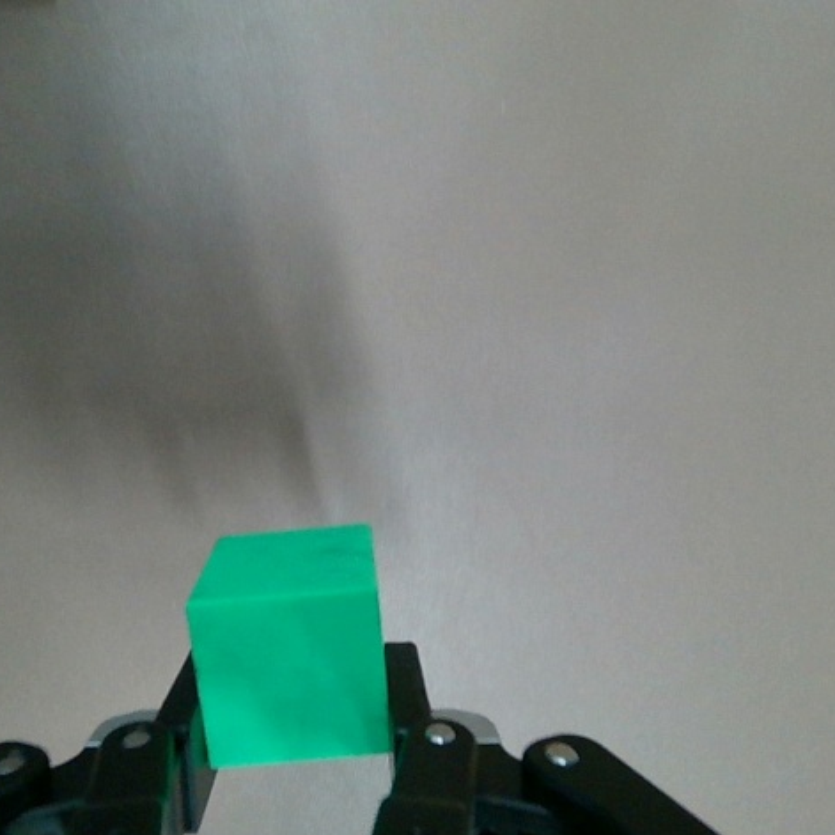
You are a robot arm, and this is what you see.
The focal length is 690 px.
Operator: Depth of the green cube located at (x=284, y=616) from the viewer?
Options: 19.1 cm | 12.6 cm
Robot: 12.6 cm
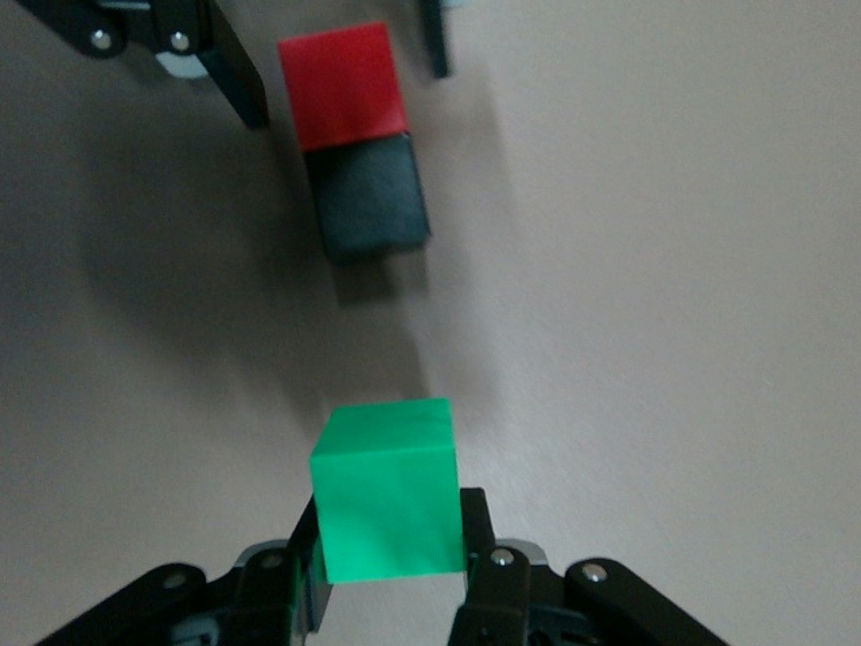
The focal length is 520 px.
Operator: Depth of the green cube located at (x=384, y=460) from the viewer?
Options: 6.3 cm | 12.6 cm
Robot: 12.6 cm
